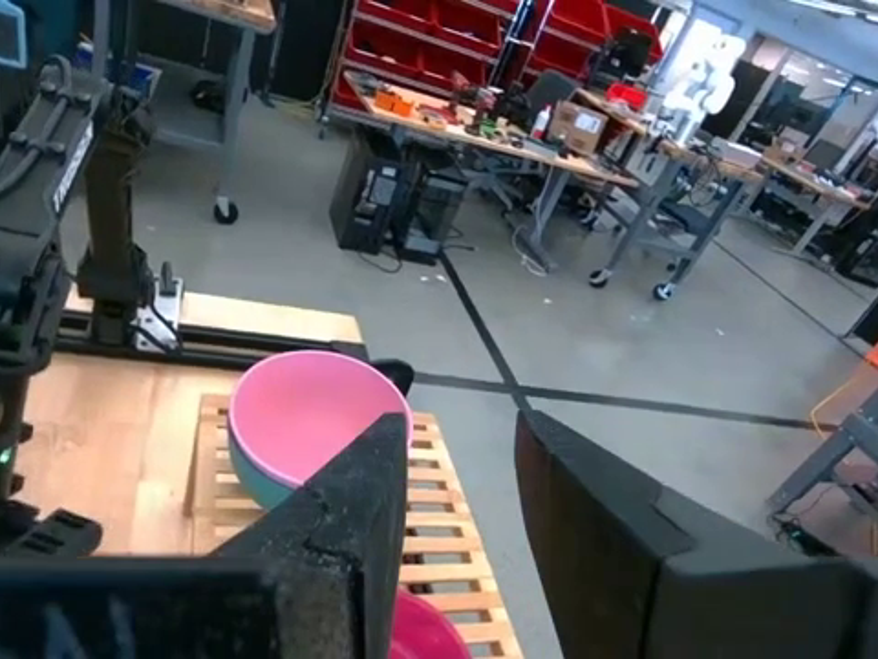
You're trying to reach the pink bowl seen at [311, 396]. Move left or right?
Left!
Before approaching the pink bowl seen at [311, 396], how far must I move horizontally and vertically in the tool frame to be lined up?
It's 9.3 centimeters to the left and 18.4 centimeters down in the gripper's frame.
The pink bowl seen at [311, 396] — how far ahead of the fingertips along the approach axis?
38.4 centimeters more.
